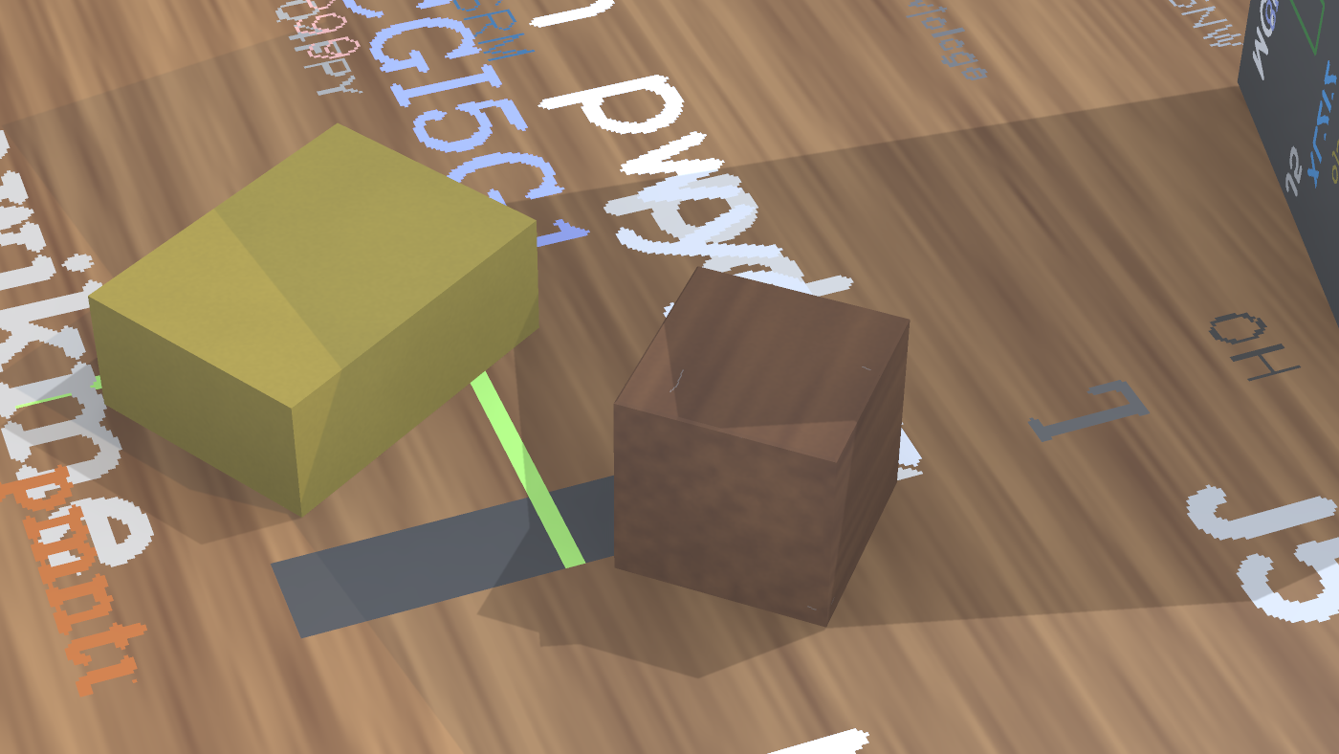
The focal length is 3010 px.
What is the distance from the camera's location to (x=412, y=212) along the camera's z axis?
43.7 centimetres

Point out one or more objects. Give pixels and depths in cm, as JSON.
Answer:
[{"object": "block", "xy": [317, 316], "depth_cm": 41.9}]

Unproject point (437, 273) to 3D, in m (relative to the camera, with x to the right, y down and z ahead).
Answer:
(-0.033, -0.015, 0.426)

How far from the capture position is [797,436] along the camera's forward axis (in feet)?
1.265

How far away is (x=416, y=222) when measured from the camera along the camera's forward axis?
43.5cm

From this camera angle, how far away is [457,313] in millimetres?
429

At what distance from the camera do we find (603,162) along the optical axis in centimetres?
48.0

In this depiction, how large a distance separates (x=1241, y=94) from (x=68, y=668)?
21.7 centimetres

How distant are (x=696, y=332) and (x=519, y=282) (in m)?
0.046

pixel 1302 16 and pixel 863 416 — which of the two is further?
pixel 1302 16

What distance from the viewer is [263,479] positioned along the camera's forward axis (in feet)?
1.374

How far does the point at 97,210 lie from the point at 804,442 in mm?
140

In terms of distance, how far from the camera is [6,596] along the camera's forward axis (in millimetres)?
406

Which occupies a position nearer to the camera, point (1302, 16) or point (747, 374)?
point (747, 374)

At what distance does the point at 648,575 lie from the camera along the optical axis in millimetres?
409

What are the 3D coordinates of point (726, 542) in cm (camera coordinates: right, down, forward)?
(0.8, 2.2, 39.9)

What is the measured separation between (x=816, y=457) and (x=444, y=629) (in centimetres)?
5.7

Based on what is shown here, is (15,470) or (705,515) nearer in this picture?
(705,515)
